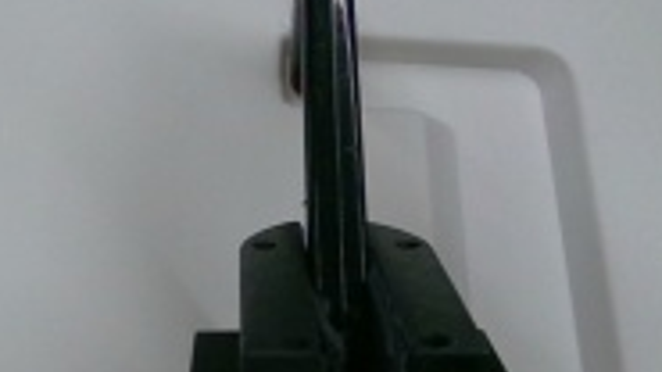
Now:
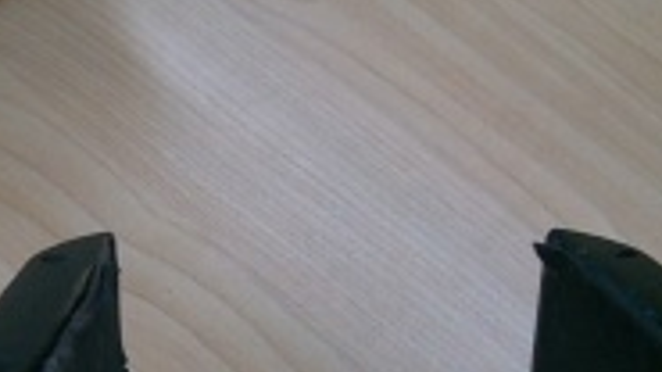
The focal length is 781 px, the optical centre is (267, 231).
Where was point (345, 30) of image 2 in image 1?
hidden
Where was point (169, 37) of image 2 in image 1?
hidden
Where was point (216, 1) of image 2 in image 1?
hidden
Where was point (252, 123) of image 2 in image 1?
out of view
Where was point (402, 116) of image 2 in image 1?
out of view
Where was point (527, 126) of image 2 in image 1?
out of view
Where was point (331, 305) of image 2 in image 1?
out of view
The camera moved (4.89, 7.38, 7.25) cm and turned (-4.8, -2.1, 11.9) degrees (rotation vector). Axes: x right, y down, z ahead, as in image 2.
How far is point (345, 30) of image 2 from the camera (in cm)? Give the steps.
Match in image 1: hidden, so can't triangulate
Depth by eye ≈ 27.8 cm
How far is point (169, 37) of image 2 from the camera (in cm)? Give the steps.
Match in image 1: hidden, so can't triangulate
Depth by eye ≈ 27.4 cm
